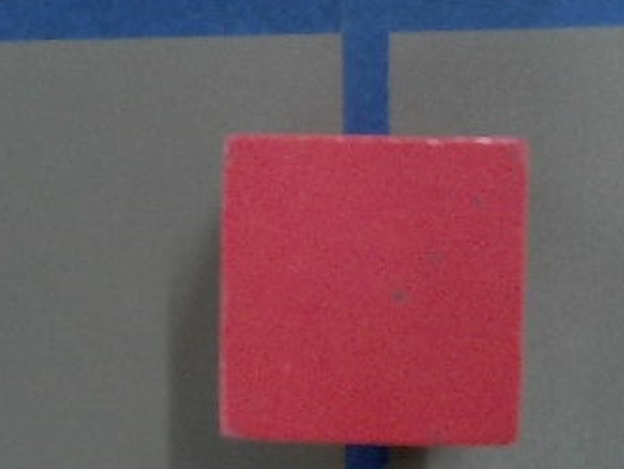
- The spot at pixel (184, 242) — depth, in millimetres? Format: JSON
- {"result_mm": 193}
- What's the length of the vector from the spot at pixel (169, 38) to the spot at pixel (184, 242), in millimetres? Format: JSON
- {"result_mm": 44}
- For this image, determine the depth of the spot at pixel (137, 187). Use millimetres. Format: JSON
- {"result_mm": 193}
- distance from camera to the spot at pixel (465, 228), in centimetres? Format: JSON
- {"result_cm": 14.2}
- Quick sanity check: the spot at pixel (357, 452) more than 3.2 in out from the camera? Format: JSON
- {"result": true}
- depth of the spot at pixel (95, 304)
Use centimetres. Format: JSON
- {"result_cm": 19.5}
